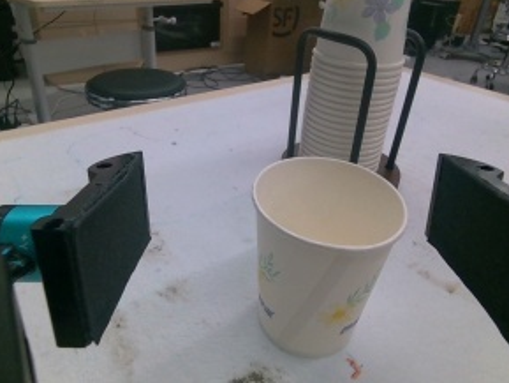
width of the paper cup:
5.6 centimeters.
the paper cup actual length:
9.6 centimeters.
